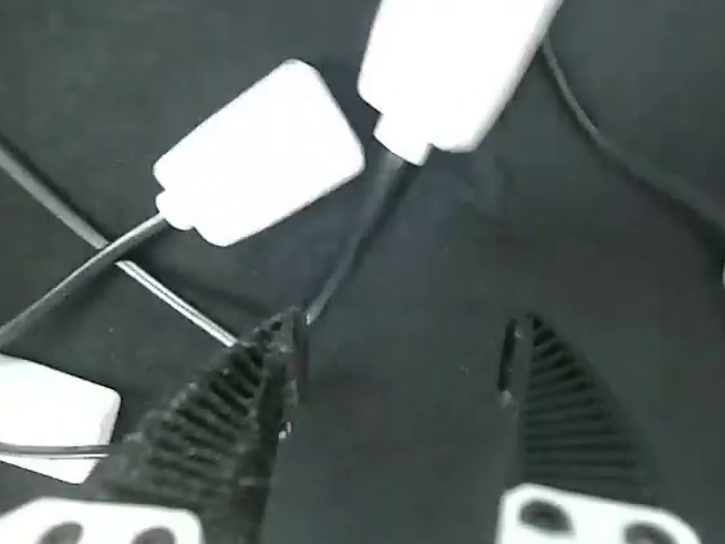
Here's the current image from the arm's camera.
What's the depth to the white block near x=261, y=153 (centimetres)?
15 cm

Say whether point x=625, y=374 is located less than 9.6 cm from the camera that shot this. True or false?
False

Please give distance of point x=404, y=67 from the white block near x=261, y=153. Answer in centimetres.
4 cm

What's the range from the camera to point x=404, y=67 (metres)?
0.14 m

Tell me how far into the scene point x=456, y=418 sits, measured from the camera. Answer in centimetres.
22 cm

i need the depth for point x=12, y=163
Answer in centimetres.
17 cm

